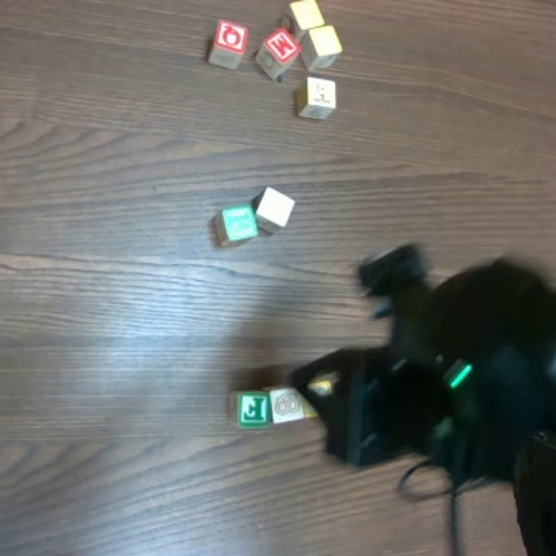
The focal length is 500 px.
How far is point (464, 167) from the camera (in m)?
0.588
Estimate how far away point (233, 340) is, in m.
0.477
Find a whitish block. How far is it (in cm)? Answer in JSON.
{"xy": [277, 207], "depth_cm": 47.6}
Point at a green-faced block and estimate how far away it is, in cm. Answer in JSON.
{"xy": [240, 227], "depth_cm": 46.2}
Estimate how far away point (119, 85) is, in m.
0.480
